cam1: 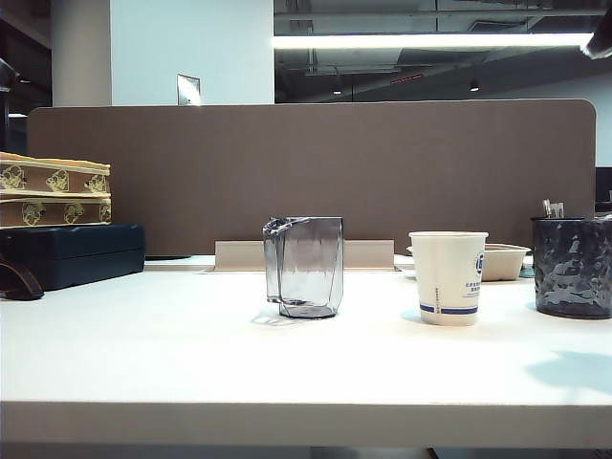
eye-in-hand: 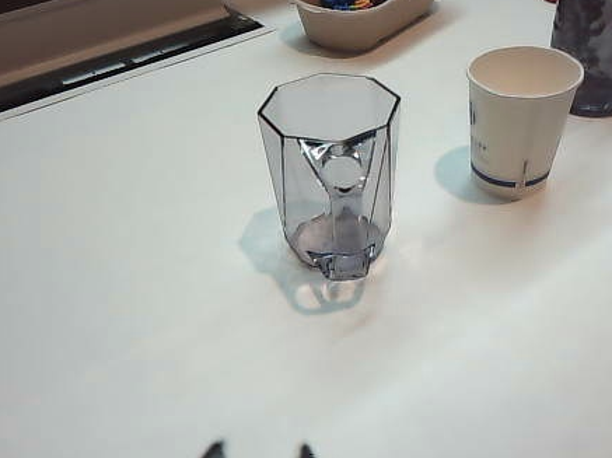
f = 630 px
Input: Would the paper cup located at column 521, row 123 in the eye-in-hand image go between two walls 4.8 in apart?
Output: Yes.
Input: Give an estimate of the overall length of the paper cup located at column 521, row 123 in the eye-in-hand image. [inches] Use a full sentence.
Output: The longest visible dimension of the paper cup located at column 521, row 123 in the eye-in-hand image is 4.0 in.
